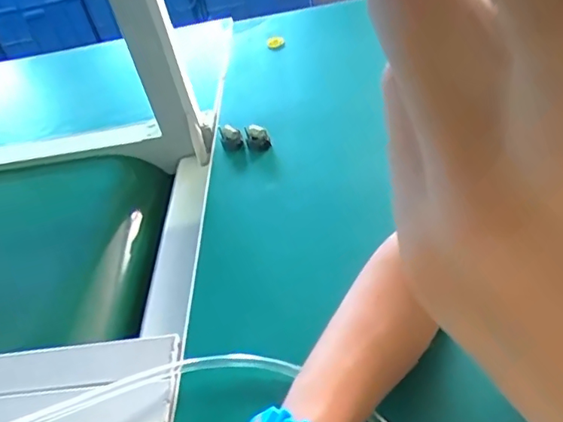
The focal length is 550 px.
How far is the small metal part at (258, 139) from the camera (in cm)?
62.1
